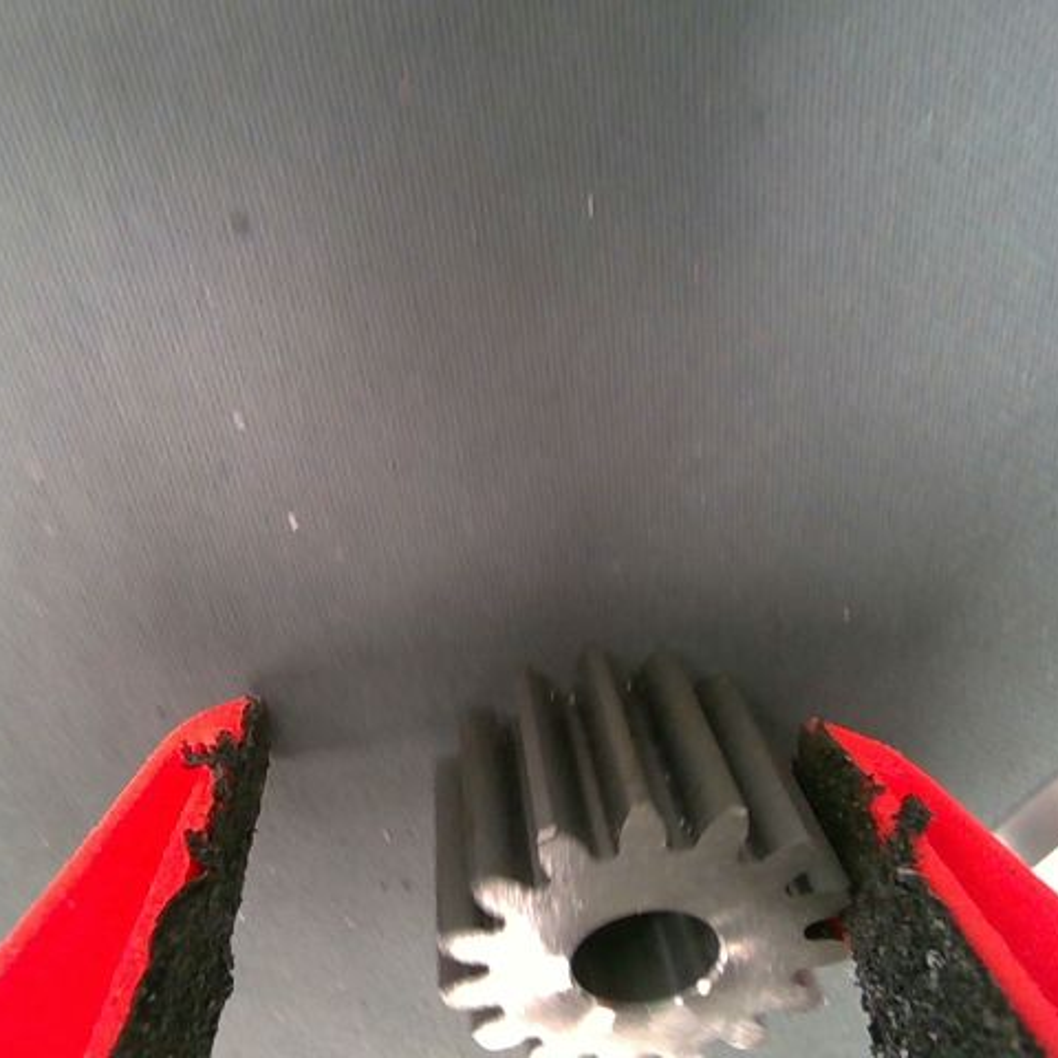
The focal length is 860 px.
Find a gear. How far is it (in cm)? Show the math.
Location: (640, 871)
Endpoints: (437, 855), (832, 855)
Size in the image = 832 - 437 = 395 px
Physical size ≈ 3.9 cm
Distance from the camera = focal length · physical size / size in the image = 860 · 3.9 / 395 = 8.5 cm
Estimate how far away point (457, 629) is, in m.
0.096
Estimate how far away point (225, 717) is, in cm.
9.2
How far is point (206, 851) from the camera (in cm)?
7.5
